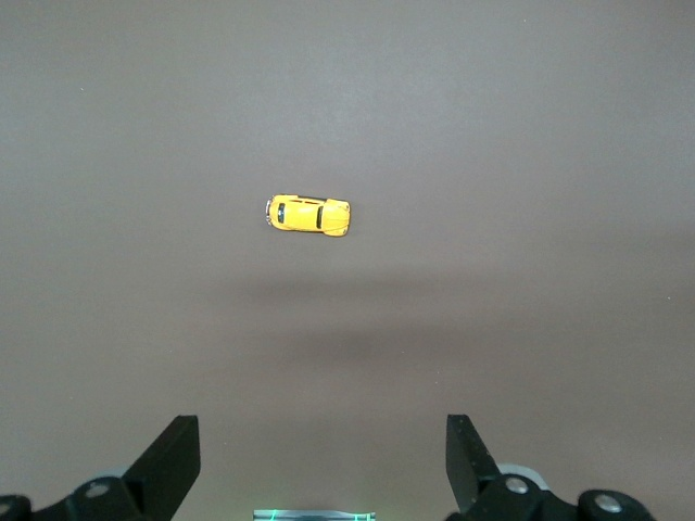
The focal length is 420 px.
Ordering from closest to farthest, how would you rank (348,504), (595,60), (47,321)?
(595,60) < (47,321) < (348,504)

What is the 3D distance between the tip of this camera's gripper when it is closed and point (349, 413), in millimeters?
494

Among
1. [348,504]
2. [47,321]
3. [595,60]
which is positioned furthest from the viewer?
[348,504]

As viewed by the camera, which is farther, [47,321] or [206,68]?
[47,321]

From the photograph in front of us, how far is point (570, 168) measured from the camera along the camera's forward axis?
55.1 cm

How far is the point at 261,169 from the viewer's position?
559 millimetres

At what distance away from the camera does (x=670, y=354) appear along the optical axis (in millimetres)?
603

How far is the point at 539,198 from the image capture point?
0.560 meters

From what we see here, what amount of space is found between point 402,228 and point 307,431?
339mm

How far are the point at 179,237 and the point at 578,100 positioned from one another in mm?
556

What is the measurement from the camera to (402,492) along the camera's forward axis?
65.9 cm

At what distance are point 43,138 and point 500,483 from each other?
0.670 m

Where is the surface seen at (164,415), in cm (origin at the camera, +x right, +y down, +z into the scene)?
(-28.4, 22.9, 63.8)

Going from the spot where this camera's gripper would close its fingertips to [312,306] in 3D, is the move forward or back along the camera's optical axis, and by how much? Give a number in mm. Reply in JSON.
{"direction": "forward", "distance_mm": 433}

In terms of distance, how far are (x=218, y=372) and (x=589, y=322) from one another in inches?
21.29

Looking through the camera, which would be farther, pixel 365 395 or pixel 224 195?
pixel 365 395

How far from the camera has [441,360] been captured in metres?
0.611

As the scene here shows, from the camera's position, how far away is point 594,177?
1.813 ft

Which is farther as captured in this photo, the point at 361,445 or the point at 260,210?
the point at 361,445

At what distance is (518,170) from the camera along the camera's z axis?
55.3 centimetres

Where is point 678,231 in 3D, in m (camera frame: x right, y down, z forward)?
(0.444, -0.045, 0.566)

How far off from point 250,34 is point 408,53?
20.0 centimetres

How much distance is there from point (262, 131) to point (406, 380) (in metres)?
0.403

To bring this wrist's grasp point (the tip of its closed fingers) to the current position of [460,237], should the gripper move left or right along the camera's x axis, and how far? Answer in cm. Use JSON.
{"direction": "right", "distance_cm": 16.0}

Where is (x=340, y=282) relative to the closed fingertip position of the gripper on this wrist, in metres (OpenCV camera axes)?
(-0.004, -0.038, 0.425)

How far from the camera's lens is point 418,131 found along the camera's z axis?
54.5cm

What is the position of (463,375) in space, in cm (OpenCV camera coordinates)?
(16.4, 16.1, 61.5)
